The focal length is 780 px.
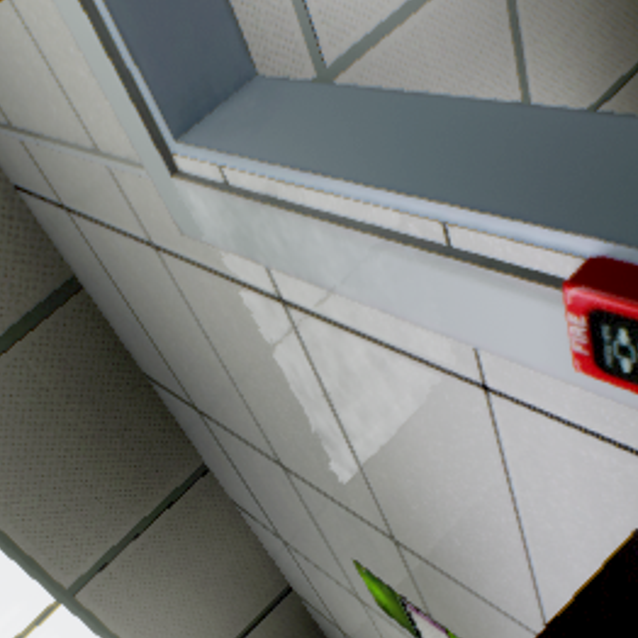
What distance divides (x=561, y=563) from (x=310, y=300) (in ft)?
2.11

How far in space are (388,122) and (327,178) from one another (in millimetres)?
128

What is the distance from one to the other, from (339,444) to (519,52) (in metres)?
2.61

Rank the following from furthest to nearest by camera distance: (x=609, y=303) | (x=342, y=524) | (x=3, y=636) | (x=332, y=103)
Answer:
(x=3, y=636), (x=342, y=524), (x=332, y=103), (x=609, y=303)

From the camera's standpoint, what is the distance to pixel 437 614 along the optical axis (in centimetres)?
216

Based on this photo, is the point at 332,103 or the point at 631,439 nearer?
the point at 631,439

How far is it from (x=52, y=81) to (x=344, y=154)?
2.59ft

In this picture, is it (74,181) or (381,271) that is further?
(74,181)

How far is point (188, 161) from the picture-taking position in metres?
1.43

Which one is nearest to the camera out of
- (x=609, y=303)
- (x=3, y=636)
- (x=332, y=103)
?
(x=609, y=303)

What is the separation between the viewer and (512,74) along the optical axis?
3835 millimetres

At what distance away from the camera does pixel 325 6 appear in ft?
10.1

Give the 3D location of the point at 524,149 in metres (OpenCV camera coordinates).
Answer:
(0.24, -0.19, 1.01)

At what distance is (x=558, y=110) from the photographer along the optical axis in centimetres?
105

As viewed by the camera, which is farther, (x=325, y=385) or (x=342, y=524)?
(x=342, y=524)

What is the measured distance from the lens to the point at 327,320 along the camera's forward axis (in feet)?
4.67

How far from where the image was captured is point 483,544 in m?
1.55

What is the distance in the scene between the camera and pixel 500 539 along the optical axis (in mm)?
1475

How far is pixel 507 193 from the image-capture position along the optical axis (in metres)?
0.96

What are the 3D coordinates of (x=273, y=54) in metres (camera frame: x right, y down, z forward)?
(-0.17, -0.87, 2.99)

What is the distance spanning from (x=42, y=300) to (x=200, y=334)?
2.76 feet

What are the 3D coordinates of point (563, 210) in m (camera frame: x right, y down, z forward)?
(0.26, -0.10, 0.89)

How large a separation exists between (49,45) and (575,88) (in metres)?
3.17
